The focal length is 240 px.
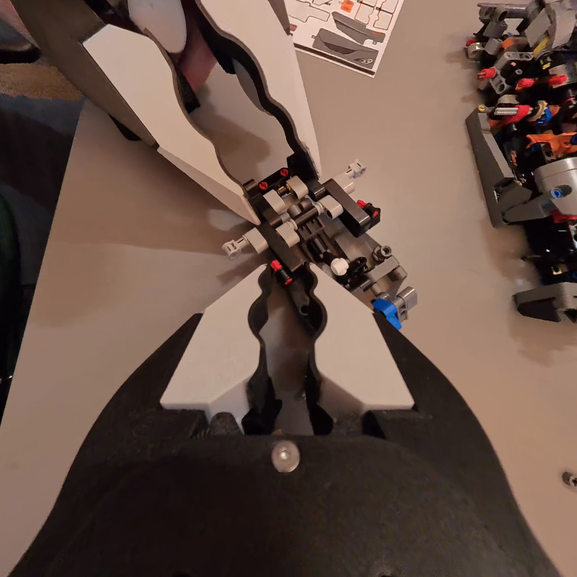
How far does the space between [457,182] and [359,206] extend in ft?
0.366

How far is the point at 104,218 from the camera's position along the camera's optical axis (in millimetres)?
166

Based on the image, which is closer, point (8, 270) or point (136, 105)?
point (136, 105)

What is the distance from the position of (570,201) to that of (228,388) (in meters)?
0.214

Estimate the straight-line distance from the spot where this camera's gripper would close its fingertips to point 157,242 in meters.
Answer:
0.093

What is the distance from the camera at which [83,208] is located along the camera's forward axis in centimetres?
16.7

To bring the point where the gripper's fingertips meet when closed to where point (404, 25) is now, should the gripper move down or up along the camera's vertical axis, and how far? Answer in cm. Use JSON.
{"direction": "up", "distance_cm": 23.1}

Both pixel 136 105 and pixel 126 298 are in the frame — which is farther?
pixel 126 298

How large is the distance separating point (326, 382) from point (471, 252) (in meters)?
0.176

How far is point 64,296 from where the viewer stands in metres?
0.153

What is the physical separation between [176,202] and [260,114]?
0.099 metres

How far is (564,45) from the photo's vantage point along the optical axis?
168 millimetres

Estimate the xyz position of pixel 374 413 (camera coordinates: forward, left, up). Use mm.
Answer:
(62, -22, -32)

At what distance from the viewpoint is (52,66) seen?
99.6 centimetres

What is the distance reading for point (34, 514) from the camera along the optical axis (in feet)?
0.418

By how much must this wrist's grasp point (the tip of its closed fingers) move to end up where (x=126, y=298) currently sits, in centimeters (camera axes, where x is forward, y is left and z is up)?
(0.3, 10.5, -2.2)

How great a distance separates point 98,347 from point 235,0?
190mm

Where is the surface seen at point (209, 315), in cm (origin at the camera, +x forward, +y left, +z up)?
(9.2, 3.0, -1.0)

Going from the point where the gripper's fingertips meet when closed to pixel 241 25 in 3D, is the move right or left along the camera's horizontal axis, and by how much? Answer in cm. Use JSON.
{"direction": "left", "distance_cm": 2.1}

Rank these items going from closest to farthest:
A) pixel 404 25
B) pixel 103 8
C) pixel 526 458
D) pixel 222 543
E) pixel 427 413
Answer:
1. pixel 222 543
2. pixel 427 413
3. pixel 103 8
4. pixel 526 458
5. pixel 404 25

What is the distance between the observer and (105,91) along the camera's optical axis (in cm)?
10.3

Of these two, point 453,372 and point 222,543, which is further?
point 453,372

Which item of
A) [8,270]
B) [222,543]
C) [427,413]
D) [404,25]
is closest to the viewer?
[222,543]

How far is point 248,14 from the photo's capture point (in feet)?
0.346

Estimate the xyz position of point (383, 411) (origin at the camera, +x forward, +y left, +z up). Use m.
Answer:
(0.062, -0.024, -0.032)

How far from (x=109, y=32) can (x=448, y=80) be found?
0.258 m

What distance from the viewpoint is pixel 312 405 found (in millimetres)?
148
